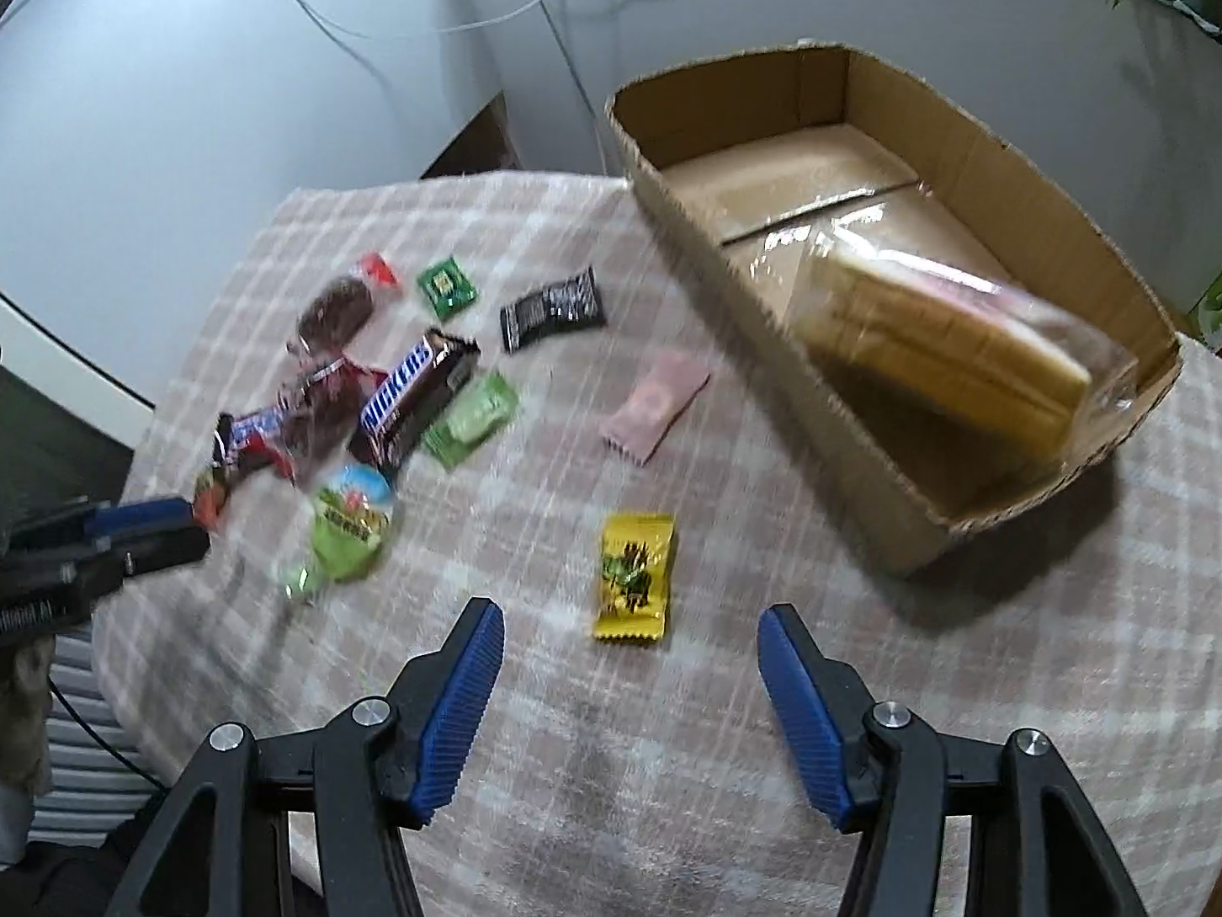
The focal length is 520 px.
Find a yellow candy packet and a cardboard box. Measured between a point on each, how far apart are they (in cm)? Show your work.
Yellow candy packet: at (639, 541), depth ≈ 18.3 cm
Cardboard box: at (728, 146), depth ≈ 25.6 cm
Gap in the image plane ≈ 22.5 cm
Depth gap = 25.6 − 18.3 = 7.3 cm
Straight-line distance = √(gap in the image plane² + depth gap²) = √(22.5² + 7.3²) = 23.7 cm
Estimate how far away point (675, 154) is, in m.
0.251
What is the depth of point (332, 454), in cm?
23.2
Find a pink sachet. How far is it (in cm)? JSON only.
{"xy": [676, 378], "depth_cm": 20.9}
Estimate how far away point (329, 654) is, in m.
0.192
